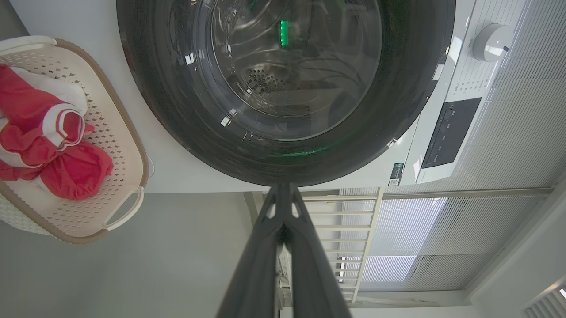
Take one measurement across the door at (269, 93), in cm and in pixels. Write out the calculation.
Real span ≈ 47.0 cm
Edges: (142, 93), (430, 93)
Span in pixels = 430 − 142 = 288 px
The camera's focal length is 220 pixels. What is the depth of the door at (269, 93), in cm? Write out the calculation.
Distance from the camera = focal length × real span / span in pixels = 220 × 47.0 / 288 = 35.9 cm
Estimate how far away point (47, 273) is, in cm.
36.1
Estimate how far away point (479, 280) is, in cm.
196.6
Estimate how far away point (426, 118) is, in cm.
40.4
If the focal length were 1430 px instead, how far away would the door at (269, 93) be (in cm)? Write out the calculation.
Distance from the camera = focal length × real span / span in pixels = 1430 × 47.0 / 288 = 233.4 cm
